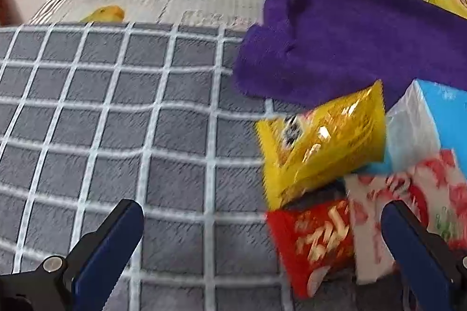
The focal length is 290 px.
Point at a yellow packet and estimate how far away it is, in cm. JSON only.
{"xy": [311, 149], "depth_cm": 16.4}
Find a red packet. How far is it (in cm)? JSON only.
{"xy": [313, 240], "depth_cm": 14.6}
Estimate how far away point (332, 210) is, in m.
0.158
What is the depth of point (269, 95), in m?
0.221
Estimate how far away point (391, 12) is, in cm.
35.3
